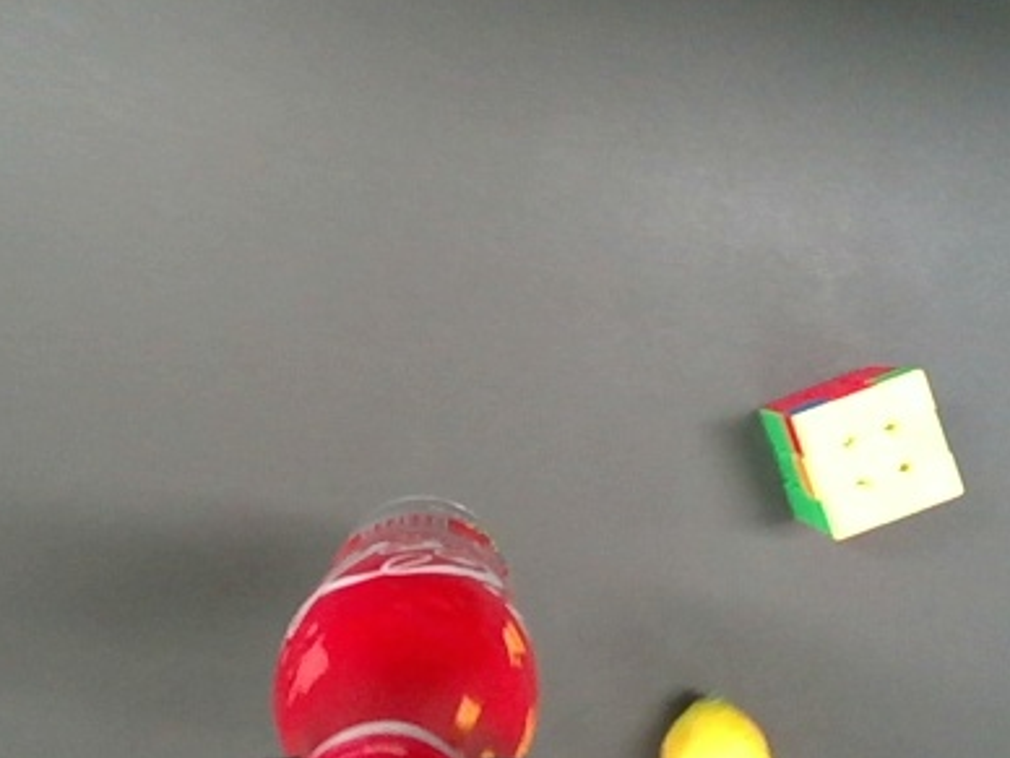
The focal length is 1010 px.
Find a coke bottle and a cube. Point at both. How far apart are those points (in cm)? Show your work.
Coke bottle: at (407, 668), depth ≈ 16.1 cm
Cube: at (862, 457), depth ≈ 37.8 cm
Gap in the image plane ≈ 16.8 cm
Depth gap = 37.8 − 16.1 = 21.7 cm
Total distance = √(gap in the image plane² + depth gap²) = √(16.8² + 21.7²) = 27.4 cm
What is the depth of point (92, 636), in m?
0.435
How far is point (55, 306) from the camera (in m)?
0.417
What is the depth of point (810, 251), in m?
0.408
